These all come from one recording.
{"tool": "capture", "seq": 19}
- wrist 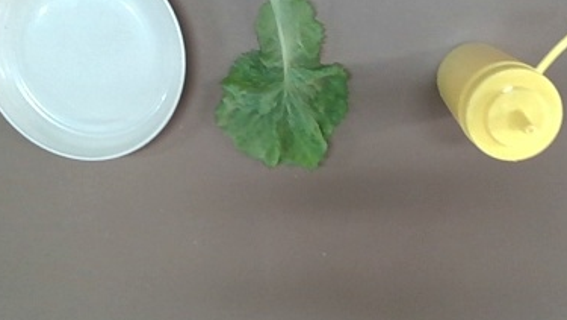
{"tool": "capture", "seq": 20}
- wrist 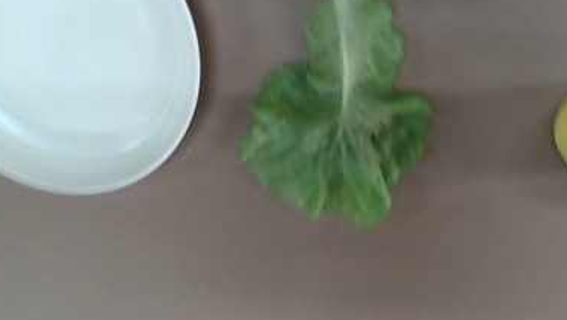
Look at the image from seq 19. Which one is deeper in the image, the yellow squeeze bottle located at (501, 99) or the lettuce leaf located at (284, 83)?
the lettuce leaf
